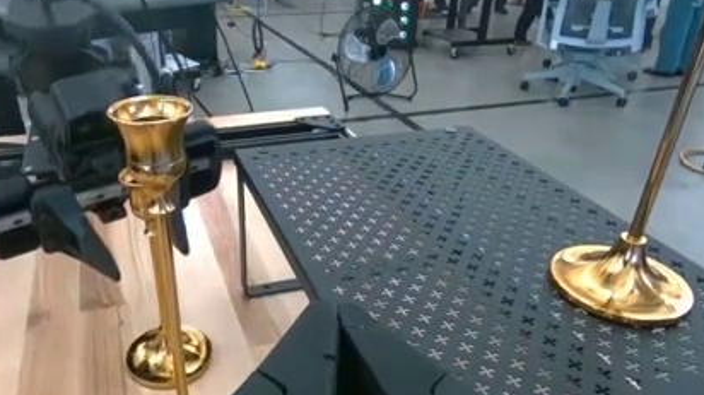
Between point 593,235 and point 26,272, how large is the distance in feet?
1.545

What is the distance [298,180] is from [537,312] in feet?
0.605

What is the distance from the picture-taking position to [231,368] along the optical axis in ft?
1.340

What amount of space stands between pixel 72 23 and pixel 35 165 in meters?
0.103

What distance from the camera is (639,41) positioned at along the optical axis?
3572 millimetres

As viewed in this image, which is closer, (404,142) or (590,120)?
(404,142)

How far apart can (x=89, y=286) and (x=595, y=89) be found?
3919 mm

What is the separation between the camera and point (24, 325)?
426 mm

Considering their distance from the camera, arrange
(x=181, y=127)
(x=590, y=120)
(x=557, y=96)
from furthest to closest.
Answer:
1. (x=557, y=96)
2. (x=590, y=120)
3. (x=181, y=127)

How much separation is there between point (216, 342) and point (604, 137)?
3.139 meters

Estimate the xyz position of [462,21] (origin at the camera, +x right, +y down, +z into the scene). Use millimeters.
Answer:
(868, -1416, 4748)

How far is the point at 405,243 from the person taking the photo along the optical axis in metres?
0.326

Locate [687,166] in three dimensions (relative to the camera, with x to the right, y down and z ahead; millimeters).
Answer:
(1590, -141, 2894)

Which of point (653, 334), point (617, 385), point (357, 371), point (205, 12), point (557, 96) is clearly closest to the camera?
point (357, 371)

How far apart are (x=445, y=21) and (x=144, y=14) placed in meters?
4.370

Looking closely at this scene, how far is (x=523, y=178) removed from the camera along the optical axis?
0.414 metres

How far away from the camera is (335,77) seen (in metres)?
3.999

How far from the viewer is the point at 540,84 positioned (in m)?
3.946

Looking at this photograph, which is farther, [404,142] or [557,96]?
[557,96]

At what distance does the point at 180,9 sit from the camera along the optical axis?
109.0 centimetres

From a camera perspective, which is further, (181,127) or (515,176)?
(515,176)

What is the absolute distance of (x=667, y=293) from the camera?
28.9 cm

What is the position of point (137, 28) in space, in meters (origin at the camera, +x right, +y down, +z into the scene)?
(-0.405, -0.319, 1.030)
